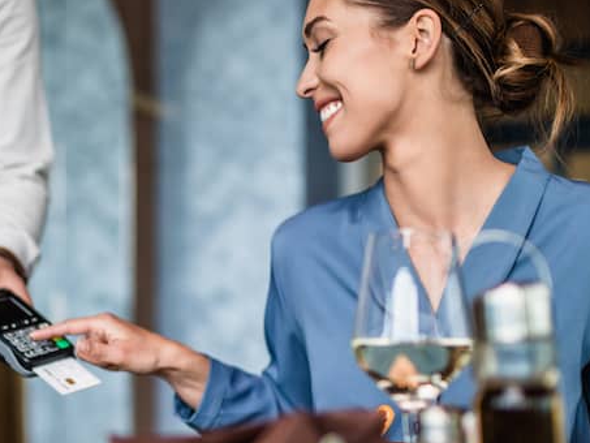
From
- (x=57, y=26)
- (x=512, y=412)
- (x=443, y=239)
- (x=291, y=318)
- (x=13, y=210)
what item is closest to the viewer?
(x=512, y=412)

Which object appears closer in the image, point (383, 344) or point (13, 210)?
point (383, 344)

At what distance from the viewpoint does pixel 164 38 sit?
6.29 meters

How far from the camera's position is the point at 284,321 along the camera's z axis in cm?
173

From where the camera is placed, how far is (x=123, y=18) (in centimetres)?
578

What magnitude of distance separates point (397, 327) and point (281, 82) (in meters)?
5.08

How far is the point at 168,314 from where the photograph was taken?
20.6ft

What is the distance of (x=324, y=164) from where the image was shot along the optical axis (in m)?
5.78

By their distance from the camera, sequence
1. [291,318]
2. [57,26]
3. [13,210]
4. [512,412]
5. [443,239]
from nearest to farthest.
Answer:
1. [512,412]
2. [443,239]
3. [291,318]
4. [13,210]
5. [57,26]

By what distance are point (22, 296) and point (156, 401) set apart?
4.30m

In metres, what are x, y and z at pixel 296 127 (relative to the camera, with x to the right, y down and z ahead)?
(0.00, -0.39, 6.01)

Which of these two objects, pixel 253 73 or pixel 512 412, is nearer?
pixel 512 412

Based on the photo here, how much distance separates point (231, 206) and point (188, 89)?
0.54 m

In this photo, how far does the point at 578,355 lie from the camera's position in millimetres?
1580

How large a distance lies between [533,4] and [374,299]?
439cm

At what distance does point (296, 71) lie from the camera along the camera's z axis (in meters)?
6.06

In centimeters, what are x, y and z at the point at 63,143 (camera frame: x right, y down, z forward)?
(-85, -29, 533)

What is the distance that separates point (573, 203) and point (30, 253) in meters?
0.80

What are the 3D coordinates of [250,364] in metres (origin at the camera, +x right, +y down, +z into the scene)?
(-0.19, 0.60, 6.12)

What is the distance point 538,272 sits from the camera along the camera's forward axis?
1.55 metres

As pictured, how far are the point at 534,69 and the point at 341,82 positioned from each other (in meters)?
0.25

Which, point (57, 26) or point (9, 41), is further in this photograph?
point (57, 26)

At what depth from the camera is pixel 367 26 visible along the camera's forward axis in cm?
176
